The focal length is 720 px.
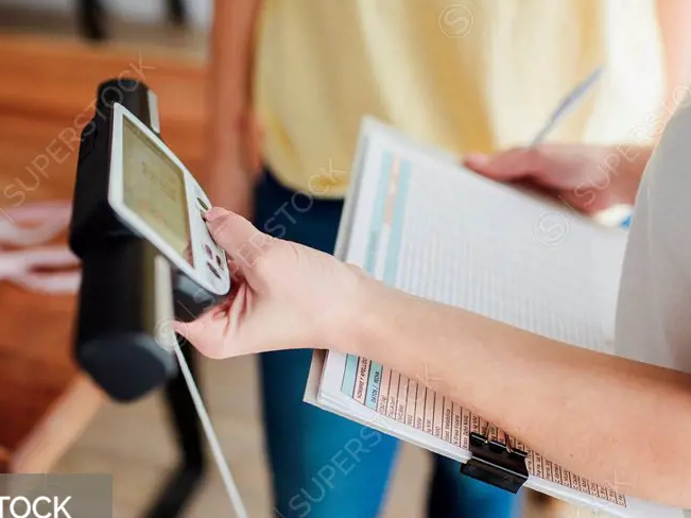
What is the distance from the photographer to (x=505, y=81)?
0.66m

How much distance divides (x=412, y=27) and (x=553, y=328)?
0.31 m

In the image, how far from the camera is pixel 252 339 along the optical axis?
0.38 m

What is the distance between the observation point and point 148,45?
1980 millimetres

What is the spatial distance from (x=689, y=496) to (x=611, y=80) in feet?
1.34

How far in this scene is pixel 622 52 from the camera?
26.0 inches

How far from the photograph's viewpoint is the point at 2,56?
4.02 ft

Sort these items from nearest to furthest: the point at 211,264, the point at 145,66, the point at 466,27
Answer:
the point at 211,264
the point at 466,27
the point at 145,66

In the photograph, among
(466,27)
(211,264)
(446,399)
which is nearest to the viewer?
(211,264)

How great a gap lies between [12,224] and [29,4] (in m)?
1.54

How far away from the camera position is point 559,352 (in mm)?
414

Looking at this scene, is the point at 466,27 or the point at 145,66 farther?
the point at 145,66

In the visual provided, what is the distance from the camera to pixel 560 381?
399 mm

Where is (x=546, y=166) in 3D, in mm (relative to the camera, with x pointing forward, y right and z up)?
(648, 179, 83)

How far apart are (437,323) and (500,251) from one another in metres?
0.20

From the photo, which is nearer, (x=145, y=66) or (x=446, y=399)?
(x=446, y=399)

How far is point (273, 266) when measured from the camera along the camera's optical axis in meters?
0.37

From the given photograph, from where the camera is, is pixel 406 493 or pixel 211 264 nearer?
pixel 211 264

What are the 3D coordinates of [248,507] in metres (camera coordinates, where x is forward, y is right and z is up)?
(1.26, -0.17, -0.44)

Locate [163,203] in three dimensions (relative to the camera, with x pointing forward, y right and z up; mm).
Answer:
(343, -86, 26)

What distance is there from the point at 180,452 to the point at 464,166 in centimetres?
89

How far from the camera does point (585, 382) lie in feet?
1.30

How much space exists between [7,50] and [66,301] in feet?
2.04
